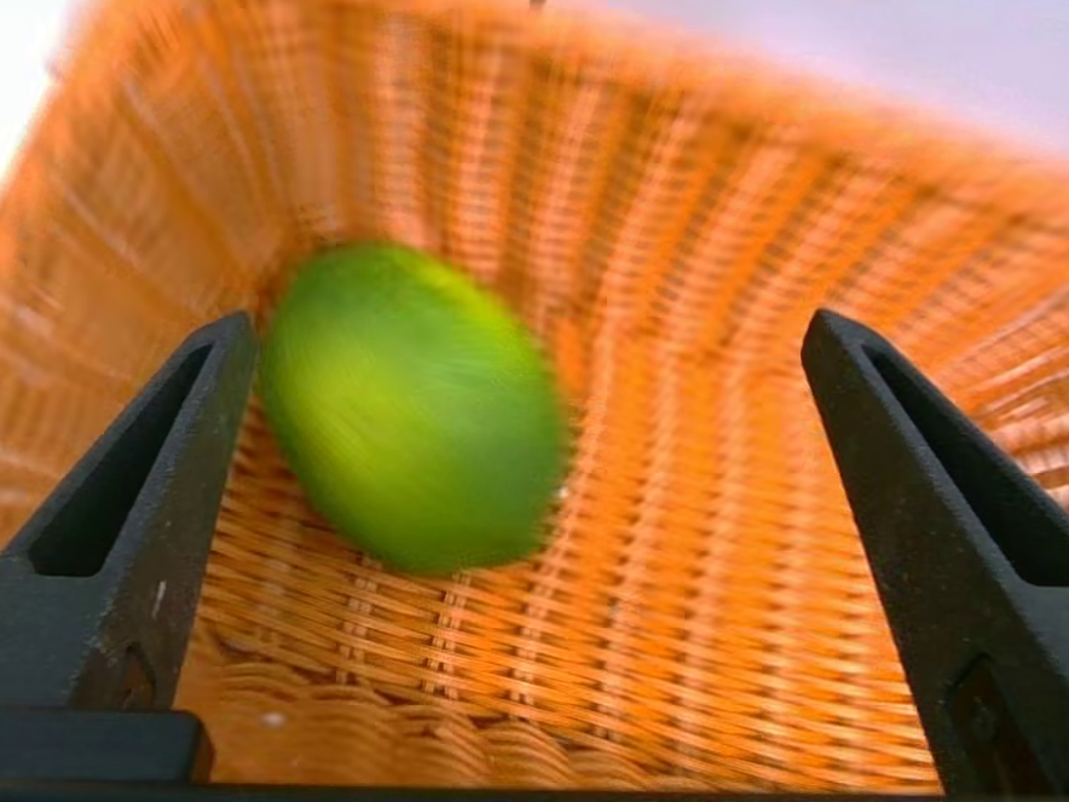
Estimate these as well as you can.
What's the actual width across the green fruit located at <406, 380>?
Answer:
Around 2.5 inches.
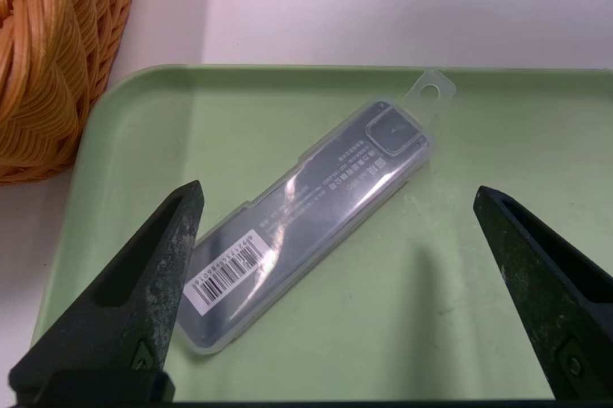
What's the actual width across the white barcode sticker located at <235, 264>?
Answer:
Around 0.5 inches.
